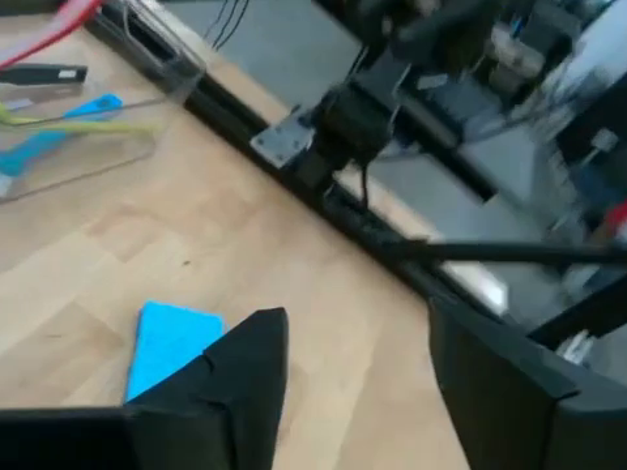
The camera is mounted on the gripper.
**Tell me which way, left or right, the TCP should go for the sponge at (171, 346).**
Left

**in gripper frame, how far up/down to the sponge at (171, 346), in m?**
0.121 m down

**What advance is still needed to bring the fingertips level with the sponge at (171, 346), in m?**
~0.163 m

